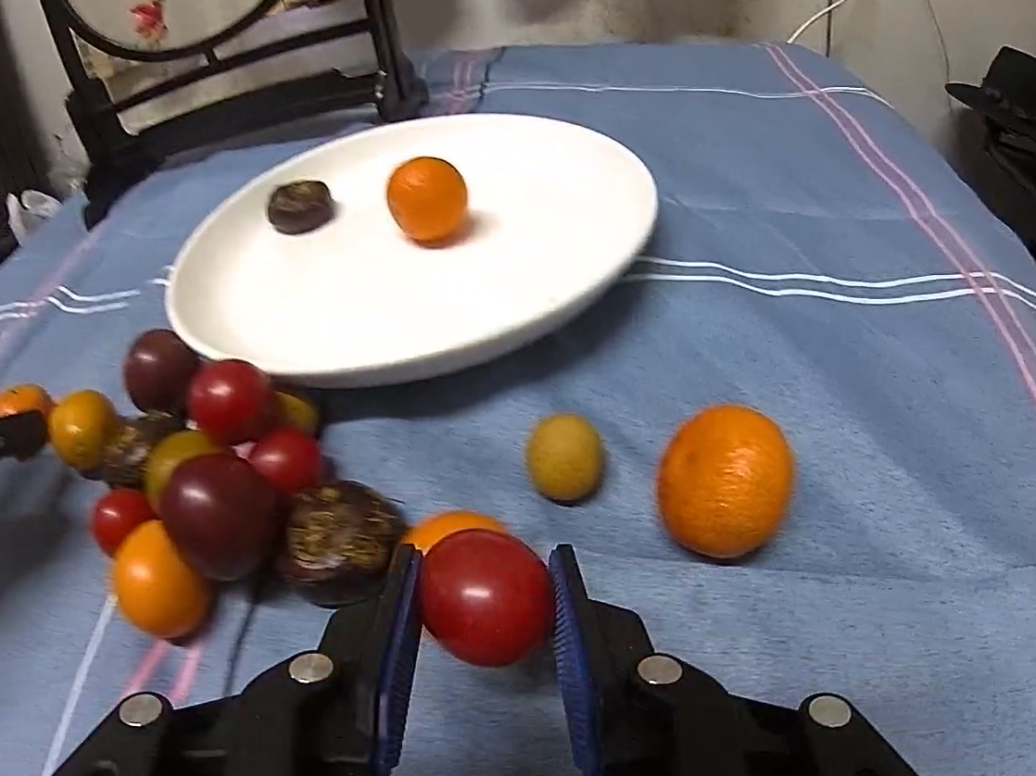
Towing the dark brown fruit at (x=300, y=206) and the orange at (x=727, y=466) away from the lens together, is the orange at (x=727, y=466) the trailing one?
yes

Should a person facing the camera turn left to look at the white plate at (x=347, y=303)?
no

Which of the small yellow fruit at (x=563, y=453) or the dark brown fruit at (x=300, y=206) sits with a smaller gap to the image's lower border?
the small yellow fruit

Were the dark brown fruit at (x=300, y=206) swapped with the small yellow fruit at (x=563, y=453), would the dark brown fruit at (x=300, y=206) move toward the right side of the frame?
yes

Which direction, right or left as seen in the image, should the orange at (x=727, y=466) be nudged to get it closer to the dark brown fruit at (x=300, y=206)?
left

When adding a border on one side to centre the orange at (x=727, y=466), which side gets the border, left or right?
right

